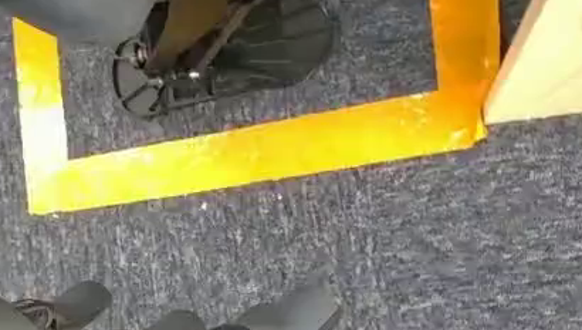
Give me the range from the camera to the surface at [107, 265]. Somewhere near 708 millimeters.
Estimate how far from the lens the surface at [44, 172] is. Its depth is about 735 millimeters.
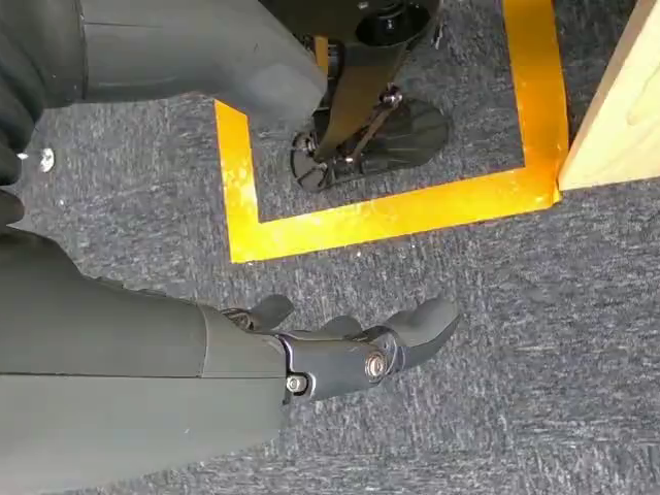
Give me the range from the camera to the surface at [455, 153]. Somewhere near 655 millimeters.
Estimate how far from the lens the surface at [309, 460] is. Its depth is about 712 millimeters.
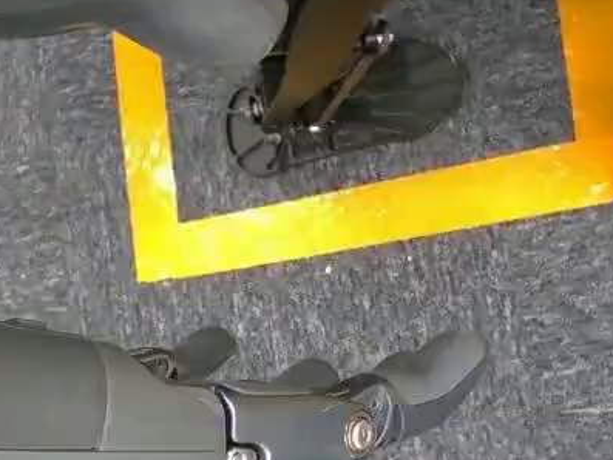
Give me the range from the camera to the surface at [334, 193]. Somewhere near 709 millimeters.
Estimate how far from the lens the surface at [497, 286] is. Its depth is about 645 millimeters.
